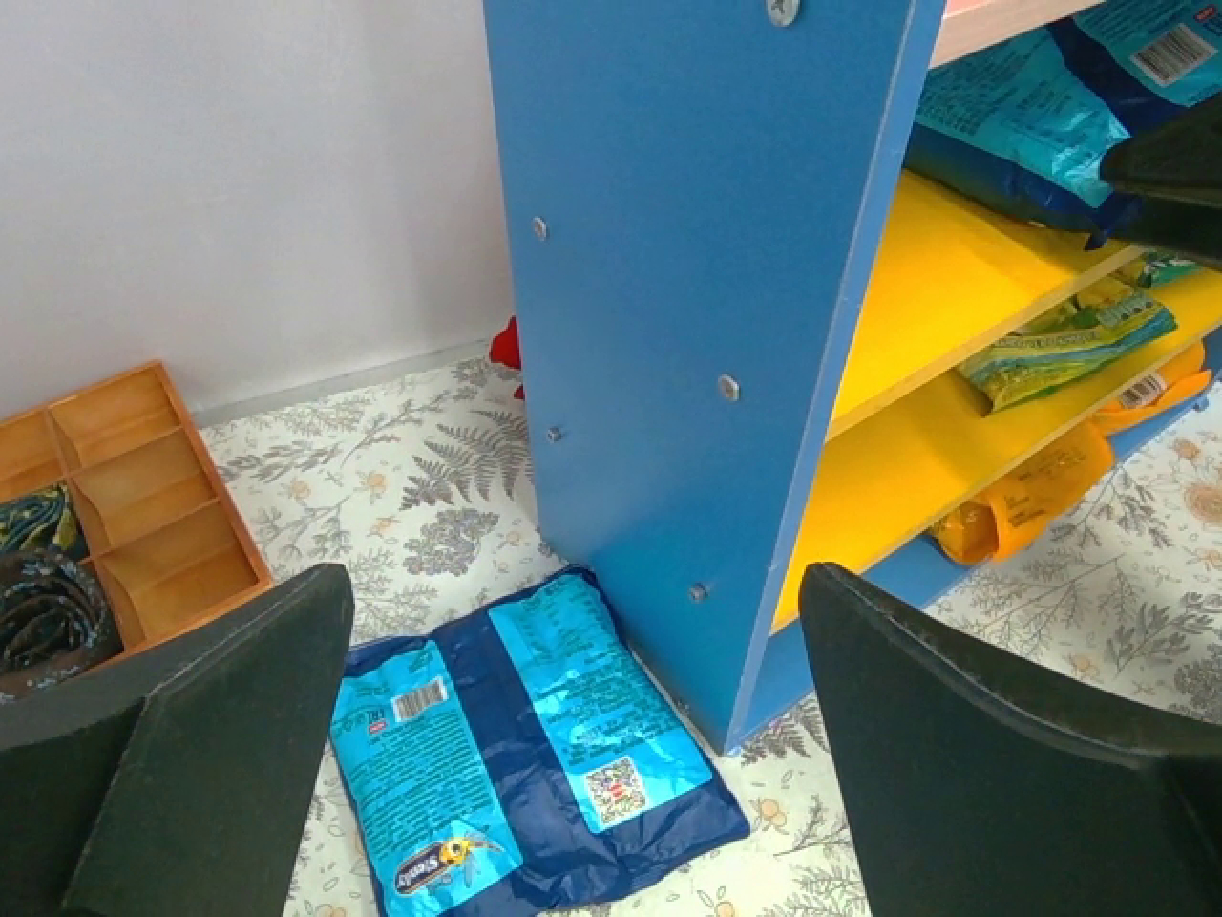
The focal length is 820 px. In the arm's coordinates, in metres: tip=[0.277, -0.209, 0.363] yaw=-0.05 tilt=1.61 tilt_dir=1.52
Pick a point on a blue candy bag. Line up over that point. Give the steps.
Blue candy bag: pixel (539, 793)
Where the gripper would land: below the picture
Gap right in the picture ≈ -0.027 m
Gap up in the picture ≈ 0.076 m
Picture right, in the arm's axes = (cos(yaw), sin(yaw)) = (cos(-0.05), sin(-0.05)) = (0.999, -0.050)
Picture up, in the arm's axes = (-sin(yaw), cos(yaw)) = (0.050, 0.999)
Move = gap right * picture right + gap up * picture up = -0.027 * (0.999, -0.050) + 0.076 * (0.050, 0.999) = (-0.023, 0.077) m
New position = tip + move = (0.277, -0.209) + (-0.023, 0.077) = (0.254, -0.132) m
Length of the move = sqrt((-0.023)^2 + 0.077^2) = 0.080 m
Lined up already (within 0.02 m)? 0.080 >= 0.02, so no
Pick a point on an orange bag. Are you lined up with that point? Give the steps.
Orange bag: pixel (1001, 520)
Where the gripper would land: below the picture
Gap right in the picture ≈ 0.256 m
Gap up in the picture ≈ 0.231 m
Picture right, in the arm's axes = (cos(yaw), sin(yaw)) = (cos(-0.05), sin(-0.05)) = (0.999, -0.050)
Picture up, in the arm's axes = (-sin(yaw), cos(yaw)) = (0.050, 0.999)
Move = gap right * picture right + gap up * picture up = 0.256 * (0.999, -0.050) + 0.231 * (0.050, 0.999) = (0.267, 0.218) m
New position = tip + move = (0.277, -0.209) + (0.267, 0.218) = (0.544, 0.009) m
Length of the move = sqrt(0.267^2 + 0.218^2) = 0.345 m
Lined up (within 0.02 m)? 0.345 >= 0.02, so no
